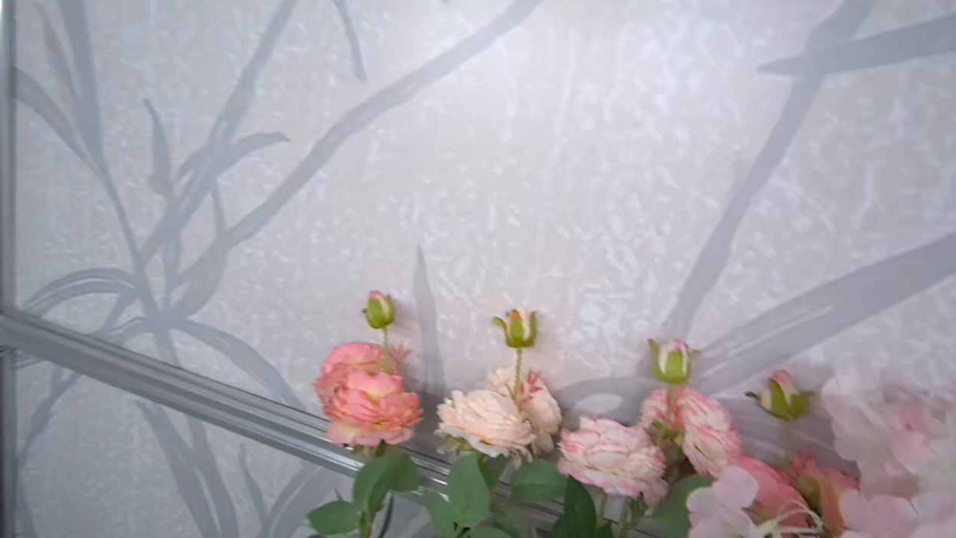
real length of the pink flower at [610, 454] (centimeters)?
7.3
Estimate depth: the pink flower at [610, 454]. Answer in centimeters.
36.5
